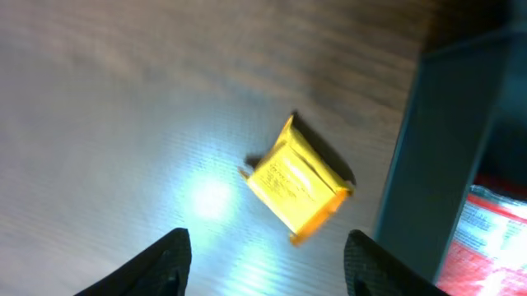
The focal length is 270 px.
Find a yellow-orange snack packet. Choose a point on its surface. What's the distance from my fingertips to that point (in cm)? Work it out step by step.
Where the fingertips would meet: pixel (262, 242), depth ~ 9.5 cm
Yellow-orange snack packet: pixel (300, 181), depth ~ 18.9 cm
Forward = object depth - fingertip depth = 18.9 - 9.5 = 9.4 cm
Right of the fingertips ~ 2.6 cm
Down from the fingertips ~ -1.0 cm
Distance = sqrt(forward**2 + right**2 + down**2) = sqrt(9.4**2 + 2.6**2 + (-1.0)**2) = 9.8 cm
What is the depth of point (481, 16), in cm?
17.6
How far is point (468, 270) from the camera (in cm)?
14.9
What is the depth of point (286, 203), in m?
0.194
